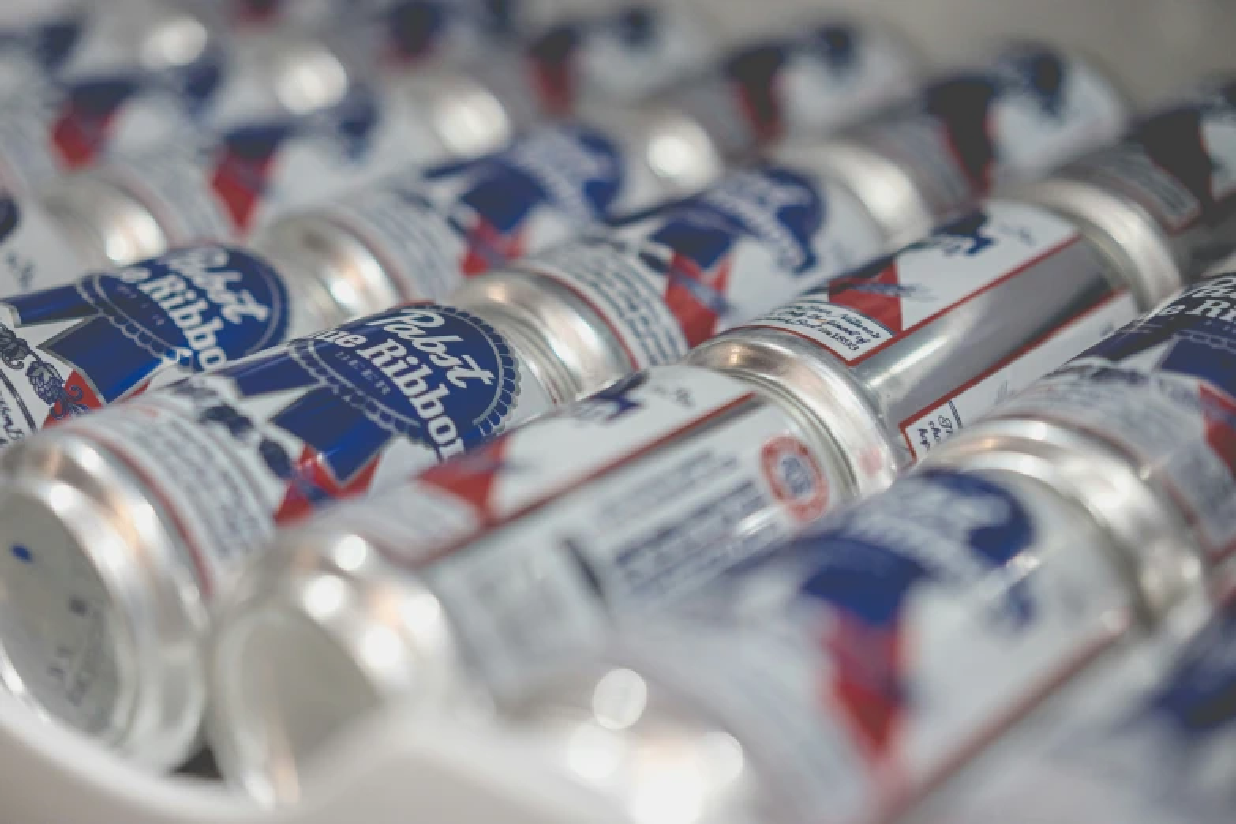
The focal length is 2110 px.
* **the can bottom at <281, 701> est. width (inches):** 1.6
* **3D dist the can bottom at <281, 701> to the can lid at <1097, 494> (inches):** 7.1
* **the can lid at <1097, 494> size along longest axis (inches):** 2.4
